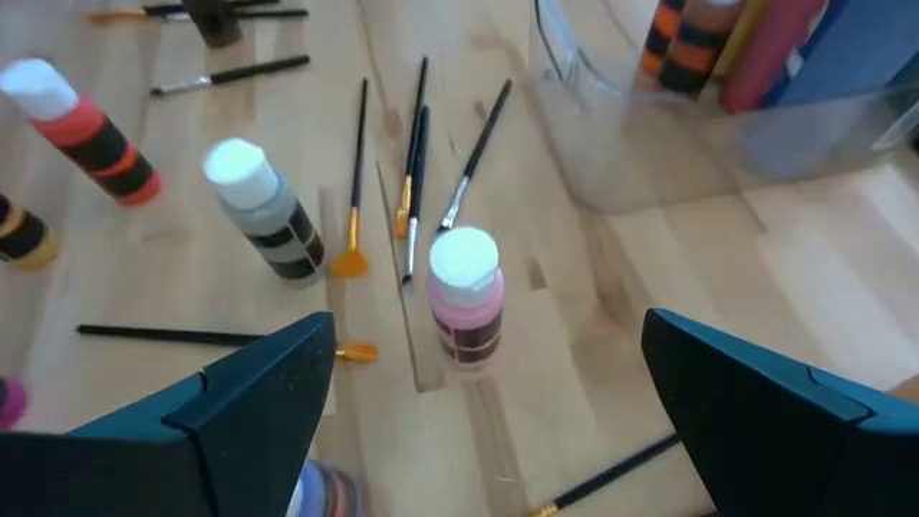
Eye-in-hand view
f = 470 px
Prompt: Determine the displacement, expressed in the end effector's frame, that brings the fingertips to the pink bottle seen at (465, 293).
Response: Left 0.7 centimeters; down 2.1 centimeters; forward 6.6 centimeters.

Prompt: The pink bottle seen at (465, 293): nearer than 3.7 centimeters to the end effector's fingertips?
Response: No.

